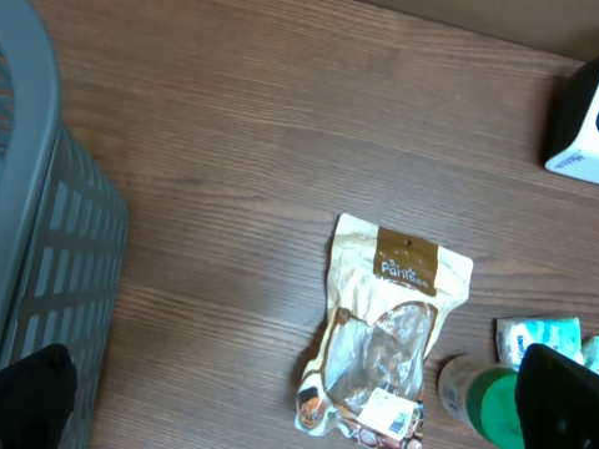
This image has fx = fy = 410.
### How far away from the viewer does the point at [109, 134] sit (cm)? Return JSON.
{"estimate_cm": 43.0}

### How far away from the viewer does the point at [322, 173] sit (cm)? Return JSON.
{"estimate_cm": 45.1}

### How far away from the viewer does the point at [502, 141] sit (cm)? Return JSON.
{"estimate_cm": 47.8}

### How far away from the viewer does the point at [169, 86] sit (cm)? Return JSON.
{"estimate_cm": 44.5}

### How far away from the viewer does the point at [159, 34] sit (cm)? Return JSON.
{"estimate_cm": 45.1}

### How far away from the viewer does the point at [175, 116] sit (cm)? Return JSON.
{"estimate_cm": 44.1}

